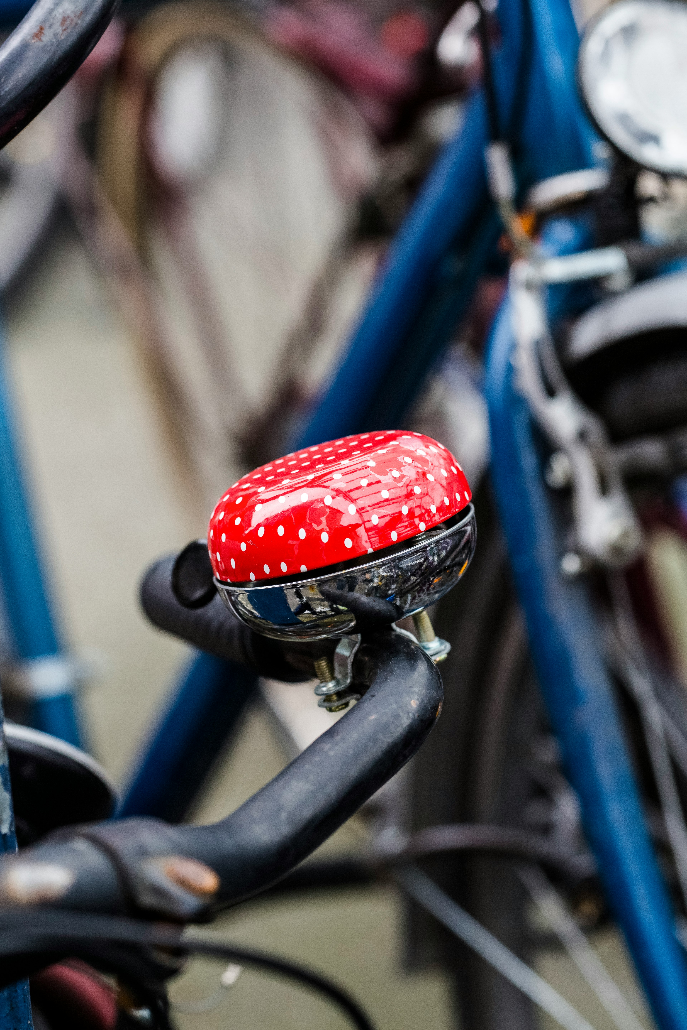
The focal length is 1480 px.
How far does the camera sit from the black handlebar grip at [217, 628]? In this image, the depth of the black handlebar grip at [217, 628] is roughly 49 cm.
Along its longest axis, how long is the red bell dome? Along its longest axis, the red bell dome measures 8 cm.
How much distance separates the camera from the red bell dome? The red bell dome sits 42 cm from the camera.
